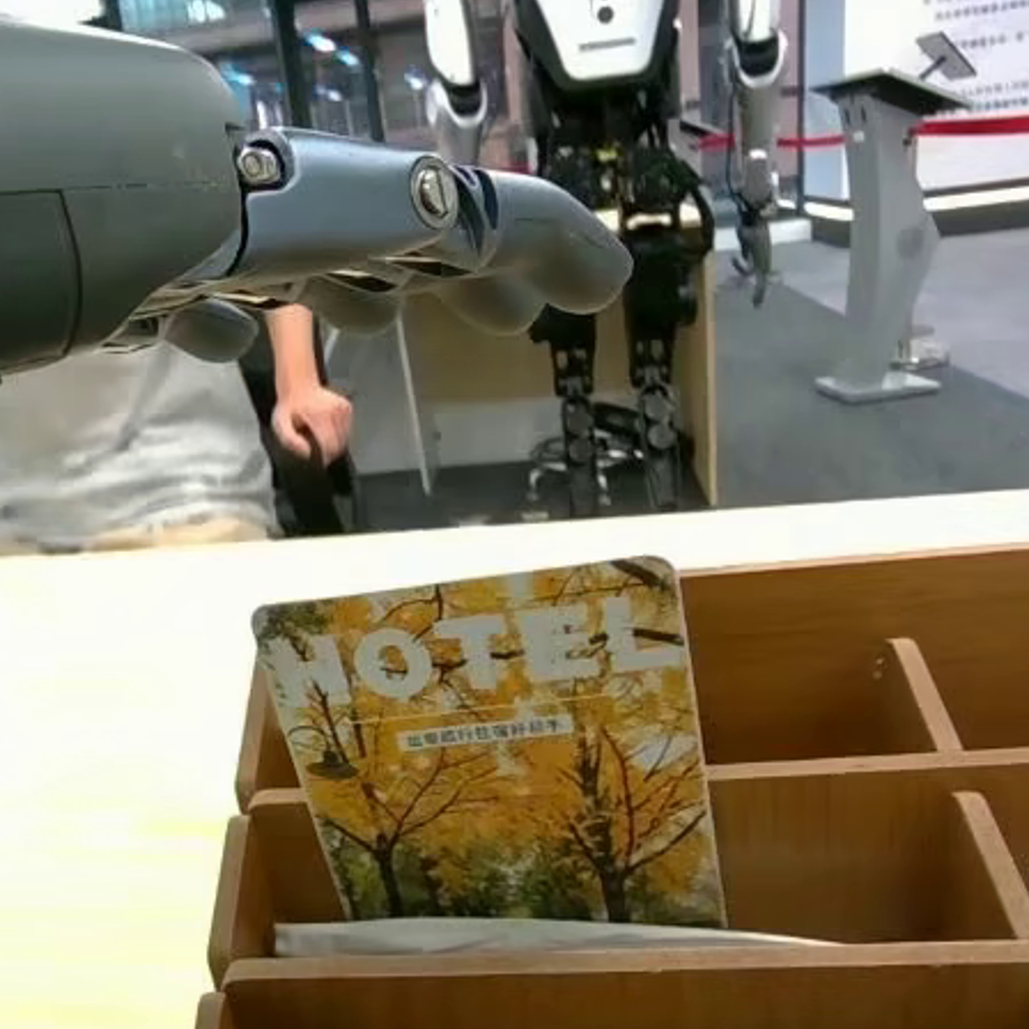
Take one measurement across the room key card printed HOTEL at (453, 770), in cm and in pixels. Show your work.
True size ≈ 4.9 cm
Edge pixels: (306, 790), (700, 739)
Apparent size = √((700 - 306)² + (790 - 739)²) = 397 px
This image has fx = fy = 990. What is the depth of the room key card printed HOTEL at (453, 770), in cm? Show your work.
Depth = focal length · true size / apparent size = 990 · 4.9 / 397 = 12.2 cm
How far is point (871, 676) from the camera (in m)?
0.146
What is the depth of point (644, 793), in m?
0.120
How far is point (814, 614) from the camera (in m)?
0.144
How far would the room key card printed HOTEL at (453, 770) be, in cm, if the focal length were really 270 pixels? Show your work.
Depth = focal length · true size / apparent size = 270 · 4.9 / 397 = 3.3 cm
